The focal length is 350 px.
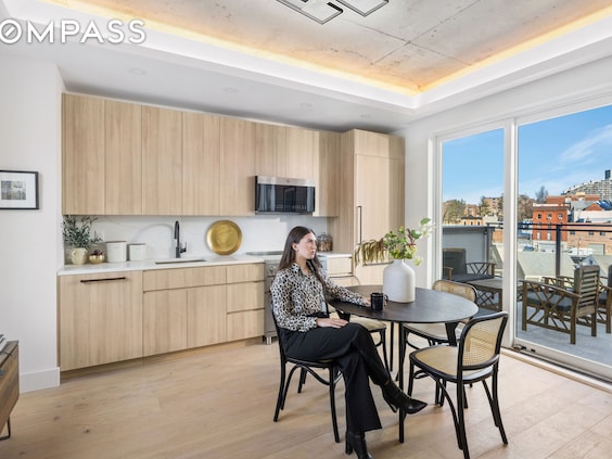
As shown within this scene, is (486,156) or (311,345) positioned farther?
(486,156)

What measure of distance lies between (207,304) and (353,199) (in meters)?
2.10

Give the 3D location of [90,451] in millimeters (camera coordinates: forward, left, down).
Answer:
(1992, 1244, 1284)

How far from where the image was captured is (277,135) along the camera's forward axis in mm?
4090

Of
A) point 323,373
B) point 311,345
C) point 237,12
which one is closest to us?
point 311,345

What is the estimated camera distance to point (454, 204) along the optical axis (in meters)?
4.27

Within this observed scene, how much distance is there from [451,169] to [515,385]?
2.44 metres

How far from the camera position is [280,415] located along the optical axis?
238 centimetres

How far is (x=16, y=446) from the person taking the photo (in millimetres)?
2036

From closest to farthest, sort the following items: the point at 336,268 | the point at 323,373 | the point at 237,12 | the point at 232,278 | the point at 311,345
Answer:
the point at 311,345, the point at 237,12, the point at 323,373, the point at 232,278, the point at 336,268

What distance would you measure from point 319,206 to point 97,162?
8.07 feet

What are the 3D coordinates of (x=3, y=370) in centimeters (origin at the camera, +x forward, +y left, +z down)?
(180, 159, 74)

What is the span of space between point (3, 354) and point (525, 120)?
443 centimetres

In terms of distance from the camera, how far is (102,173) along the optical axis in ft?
10.4

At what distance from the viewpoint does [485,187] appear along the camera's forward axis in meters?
3.90

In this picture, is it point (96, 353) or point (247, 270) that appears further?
point (247, 270)

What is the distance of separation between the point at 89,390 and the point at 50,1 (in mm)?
2853

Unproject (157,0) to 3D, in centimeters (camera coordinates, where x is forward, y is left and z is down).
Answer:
(242, 103, -159)

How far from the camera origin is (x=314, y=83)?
3.50 metres

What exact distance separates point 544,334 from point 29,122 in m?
4.88

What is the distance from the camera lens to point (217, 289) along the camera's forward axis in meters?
3.49

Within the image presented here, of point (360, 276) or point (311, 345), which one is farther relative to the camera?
point (360, 276)

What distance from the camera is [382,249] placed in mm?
2620
